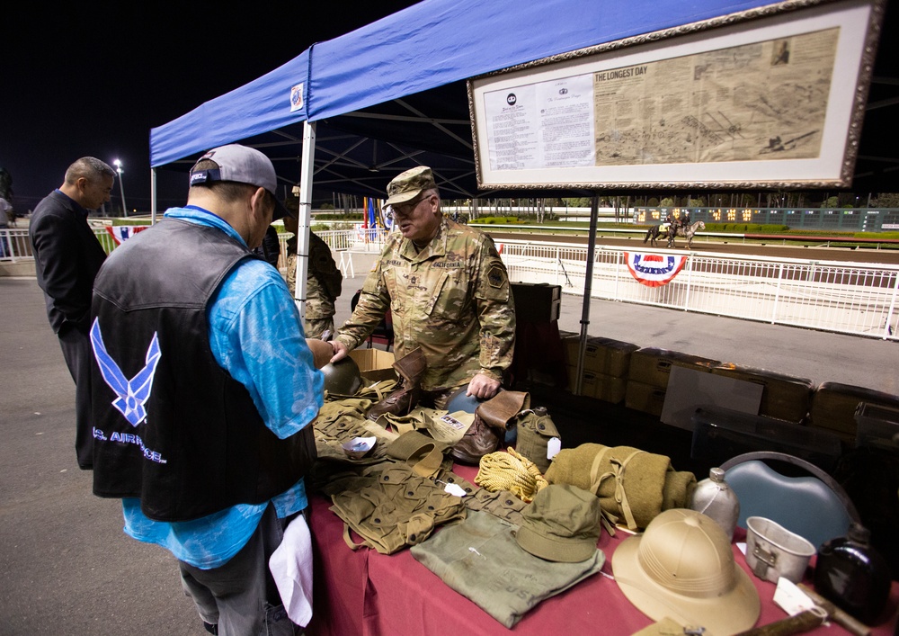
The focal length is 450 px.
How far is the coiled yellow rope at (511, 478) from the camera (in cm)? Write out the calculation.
Opposite edges: (479, 463), (547, 484)
Actual span: about 29.3 cm
Apparent span = sqrt((547 - 479)^2 + (484 - 463)^2) = 71 px
Distance from the camera = focal length * actual span / apparent span = 450 * 29.3 / 71 = 185.7 cm
